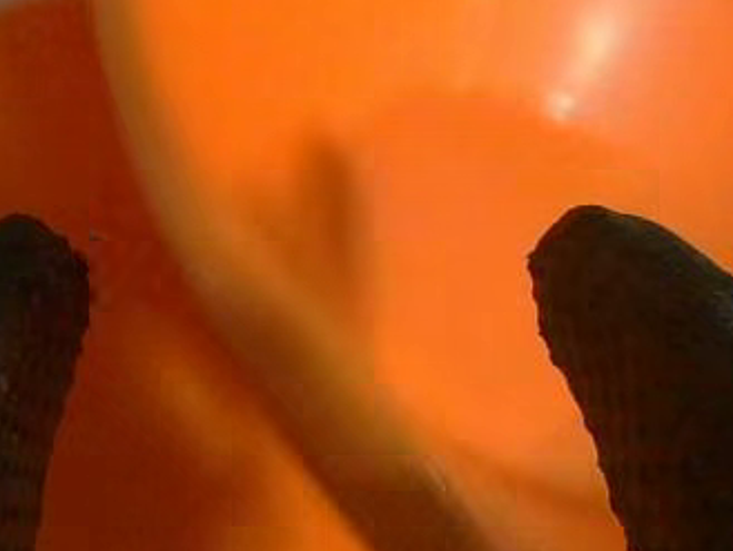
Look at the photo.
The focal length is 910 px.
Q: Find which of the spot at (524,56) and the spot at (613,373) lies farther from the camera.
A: spot at (524,56)
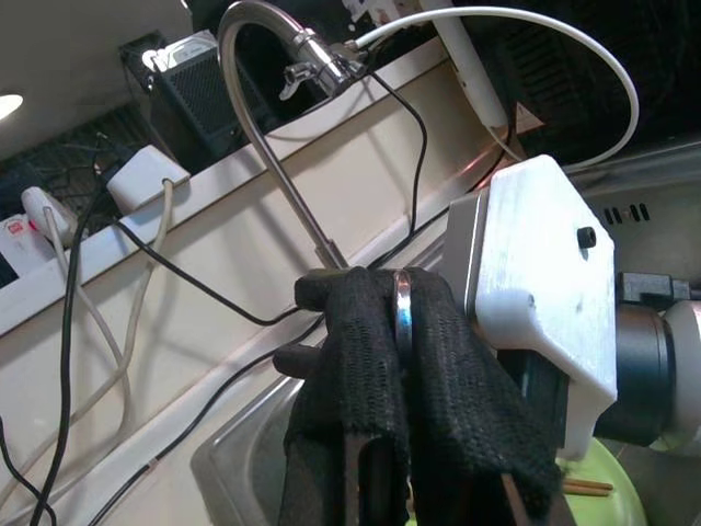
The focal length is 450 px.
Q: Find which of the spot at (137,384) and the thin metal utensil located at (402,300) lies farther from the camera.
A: spot at (137,384)
